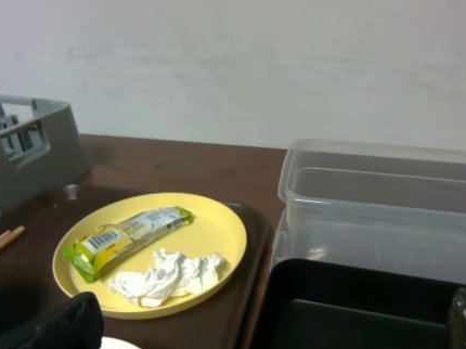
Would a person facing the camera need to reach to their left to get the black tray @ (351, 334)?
Yes.

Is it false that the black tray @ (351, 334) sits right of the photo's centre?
No.

